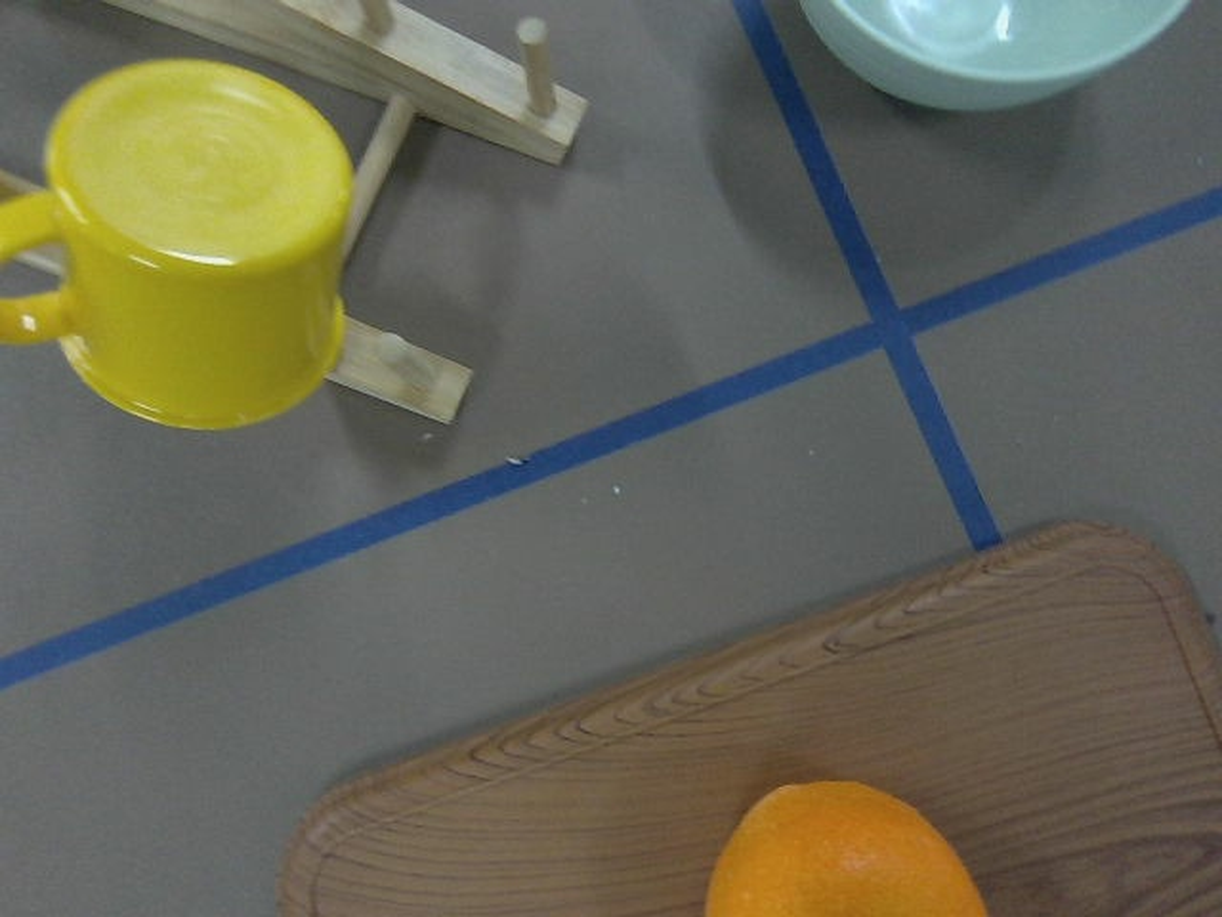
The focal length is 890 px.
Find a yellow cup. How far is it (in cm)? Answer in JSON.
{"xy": [197, 199], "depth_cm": 20.0}
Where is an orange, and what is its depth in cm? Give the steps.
Position in the image: (829, 849)
Edge pixels: (724, 849), (951, 849)
Size in the image = 951 - 724 = 227 px
Physical size ≈ 5.9 cm
Depth = focal length · physical size / size in the image = 890 · 5.9 / 227 = 23.1 cm
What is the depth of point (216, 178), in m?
0.20
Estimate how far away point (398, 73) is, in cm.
29.3
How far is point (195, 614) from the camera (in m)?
0.29
